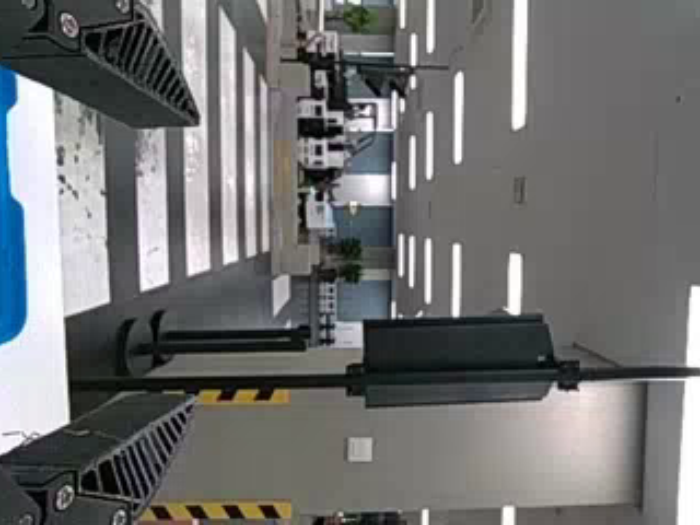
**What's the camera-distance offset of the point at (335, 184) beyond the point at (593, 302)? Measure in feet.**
25.4 ft

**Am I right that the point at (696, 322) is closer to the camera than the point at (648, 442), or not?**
yes

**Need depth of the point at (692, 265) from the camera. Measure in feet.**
6.9 ft

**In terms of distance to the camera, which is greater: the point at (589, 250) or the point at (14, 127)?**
the point at (589, 250)

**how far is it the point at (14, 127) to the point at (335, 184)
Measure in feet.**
33.9 ft

